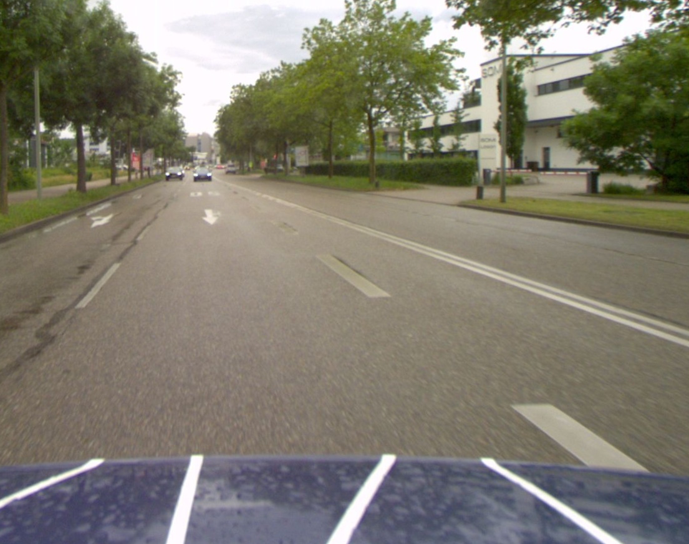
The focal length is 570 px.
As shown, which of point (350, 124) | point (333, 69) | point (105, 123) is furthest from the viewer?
point (350, 124)

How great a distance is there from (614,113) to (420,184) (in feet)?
41.2

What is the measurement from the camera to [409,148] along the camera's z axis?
82.1 m

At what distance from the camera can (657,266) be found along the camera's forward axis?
10.8 meters

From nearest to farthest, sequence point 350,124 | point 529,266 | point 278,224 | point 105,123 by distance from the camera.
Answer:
1. point 529,266
2. point 278,224
3. point 105,123
4. point 350,124

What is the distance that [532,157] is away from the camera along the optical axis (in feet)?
183

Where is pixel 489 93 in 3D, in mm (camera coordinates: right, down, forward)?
(13231, -17253, 57558)

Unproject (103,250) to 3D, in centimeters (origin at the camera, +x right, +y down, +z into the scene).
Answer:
(-500, -34, 1114)

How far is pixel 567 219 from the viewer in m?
18.3

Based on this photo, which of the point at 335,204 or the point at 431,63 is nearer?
the point at 335,204

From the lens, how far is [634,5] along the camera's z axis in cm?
1153

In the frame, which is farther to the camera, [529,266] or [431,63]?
[431,63]

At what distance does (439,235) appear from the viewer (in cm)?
1350

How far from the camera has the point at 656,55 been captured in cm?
2466

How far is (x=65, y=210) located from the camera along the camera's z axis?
18.5 meters

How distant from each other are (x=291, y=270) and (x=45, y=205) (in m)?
12.6

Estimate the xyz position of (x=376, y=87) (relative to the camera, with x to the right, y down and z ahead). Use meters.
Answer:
(1.84, -11.39, 35.60)

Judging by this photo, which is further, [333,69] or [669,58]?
[333,69]

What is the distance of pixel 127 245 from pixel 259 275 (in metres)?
4.58

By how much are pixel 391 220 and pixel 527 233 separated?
11.4 feet

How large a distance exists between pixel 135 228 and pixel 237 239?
13.2 ft

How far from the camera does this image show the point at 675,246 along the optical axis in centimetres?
1388

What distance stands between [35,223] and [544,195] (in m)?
22.1
